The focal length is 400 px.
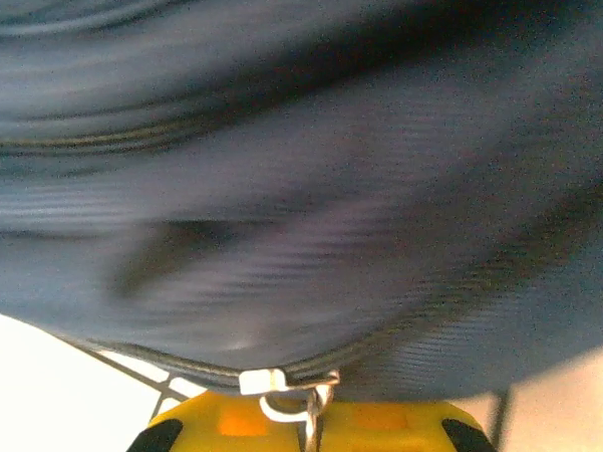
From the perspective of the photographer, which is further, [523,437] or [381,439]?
[523,437]

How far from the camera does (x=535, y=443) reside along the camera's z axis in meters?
0.100

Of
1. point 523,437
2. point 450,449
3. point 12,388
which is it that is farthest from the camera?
point 12,388

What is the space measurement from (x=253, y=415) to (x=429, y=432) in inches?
1.15

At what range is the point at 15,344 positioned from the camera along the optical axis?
0.161 m

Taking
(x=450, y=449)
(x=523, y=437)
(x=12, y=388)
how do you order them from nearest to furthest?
(x=450, y=449) < (x=523, y=437) < (x=12, y=388)

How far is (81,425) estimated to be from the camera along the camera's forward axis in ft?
0.455

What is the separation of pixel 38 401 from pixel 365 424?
0.144m

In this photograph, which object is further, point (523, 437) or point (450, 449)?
point (523, 437)

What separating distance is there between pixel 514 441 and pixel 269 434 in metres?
0.077

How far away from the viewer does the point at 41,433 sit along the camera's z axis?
14.2cm

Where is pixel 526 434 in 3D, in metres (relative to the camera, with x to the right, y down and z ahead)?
(0.058, 0.054, 0.101)

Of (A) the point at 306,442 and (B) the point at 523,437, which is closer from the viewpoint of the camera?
(A) the point at 306,442

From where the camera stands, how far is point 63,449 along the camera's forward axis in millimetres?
137

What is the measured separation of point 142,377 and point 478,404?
0.357ft

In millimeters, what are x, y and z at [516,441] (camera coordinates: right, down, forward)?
(56, 56, 101)

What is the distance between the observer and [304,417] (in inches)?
2.45

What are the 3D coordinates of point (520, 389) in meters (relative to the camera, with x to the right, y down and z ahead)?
(0.059, 0.044, 0.105)

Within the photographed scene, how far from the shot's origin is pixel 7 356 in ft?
0.526

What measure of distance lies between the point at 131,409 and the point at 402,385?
107mm

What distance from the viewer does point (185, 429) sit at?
0.060 metres

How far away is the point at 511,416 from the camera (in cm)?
10.3
